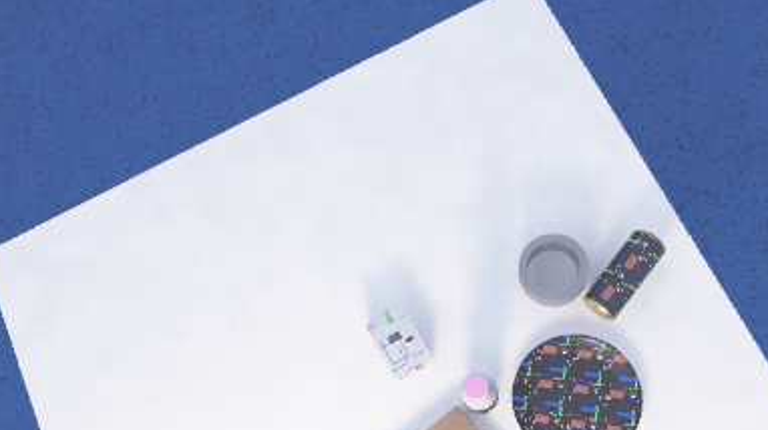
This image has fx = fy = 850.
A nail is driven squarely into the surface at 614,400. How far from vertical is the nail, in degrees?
about 2°
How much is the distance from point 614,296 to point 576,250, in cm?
about 8.6 centimeters
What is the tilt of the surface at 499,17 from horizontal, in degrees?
about 0°
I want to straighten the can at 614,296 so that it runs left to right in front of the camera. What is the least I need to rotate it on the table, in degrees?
about 51°
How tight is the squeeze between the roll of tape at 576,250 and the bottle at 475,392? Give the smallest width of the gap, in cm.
about 13.8 centimeters
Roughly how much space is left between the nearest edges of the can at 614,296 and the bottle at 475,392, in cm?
about 17.8 centimeters
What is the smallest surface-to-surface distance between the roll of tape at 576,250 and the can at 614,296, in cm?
about 0.9 centimeters
